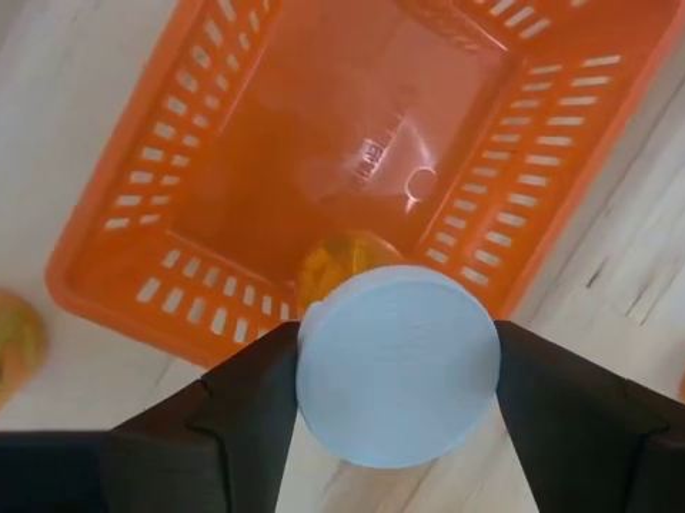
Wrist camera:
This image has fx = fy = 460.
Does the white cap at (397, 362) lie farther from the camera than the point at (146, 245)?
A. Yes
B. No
B
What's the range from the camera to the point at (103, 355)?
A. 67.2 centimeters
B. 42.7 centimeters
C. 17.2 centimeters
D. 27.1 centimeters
C
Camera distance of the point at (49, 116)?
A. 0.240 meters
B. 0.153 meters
B
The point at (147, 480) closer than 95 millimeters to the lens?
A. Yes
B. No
A
